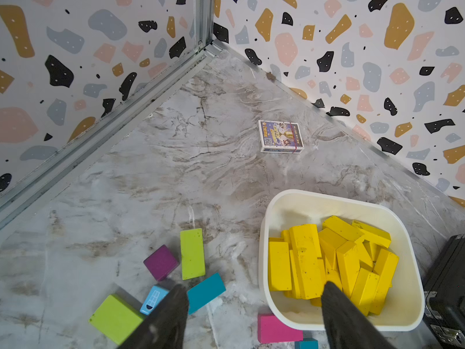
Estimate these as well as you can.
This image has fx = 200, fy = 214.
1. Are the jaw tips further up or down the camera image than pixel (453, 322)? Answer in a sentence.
In the camera image, the jaw tips appear further up.
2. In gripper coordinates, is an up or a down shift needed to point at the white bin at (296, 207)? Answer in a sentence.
In the end effector's frame, pointing straight at the white bin at (296, 207) requires the gripper to move down.
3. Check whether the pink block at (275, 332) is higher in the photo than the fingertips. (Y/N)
N.
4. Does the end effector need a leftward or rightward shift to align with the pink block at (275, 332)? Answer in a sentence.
Relative to the gripper, the pink block at (275, 332) is on the right.
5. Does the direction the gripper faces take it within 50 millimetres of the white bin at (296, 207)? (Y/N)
N
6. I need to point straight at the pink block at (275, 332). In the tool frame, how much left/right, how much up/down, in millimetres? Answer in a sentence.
In the gripper's own frame, pointing the fingers straight at the pink block at (275, 332) calls for a shift of 25 millimetres to the right and 190 millimetres down.
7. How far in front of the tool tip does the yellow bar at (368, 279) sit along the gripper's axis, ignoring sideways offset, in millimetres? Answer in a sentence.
Along the tool axis, the yellow bar at (368, 279) sits beyond the tool tip by 129 millimetres.
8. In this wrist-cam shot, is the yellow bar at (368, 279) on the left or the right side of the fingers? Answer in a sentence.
With the gripper as reference, the yellow bar at (368, 279) sits to the right.
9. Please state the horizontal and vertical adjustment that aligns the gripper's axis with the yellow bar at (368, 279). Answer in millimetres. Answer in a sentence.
The sideways and vertical offset from the gripper's axis to the yellow bar at (368, 279) is 161 millimetres to the right and 155 millimetres down.
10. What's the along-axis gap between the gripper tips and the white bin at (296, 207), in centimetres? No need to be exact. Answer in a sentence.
The approach-axis offset between the TCP and the white bin at (296, 207) is 21 centimetres.
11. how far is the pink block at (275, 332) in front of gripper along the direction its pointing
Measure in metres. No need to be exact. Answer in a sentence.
Only counting the approach direction, the pink block at (275, 332) is forward of the fingertip plane by 0.08 metres.
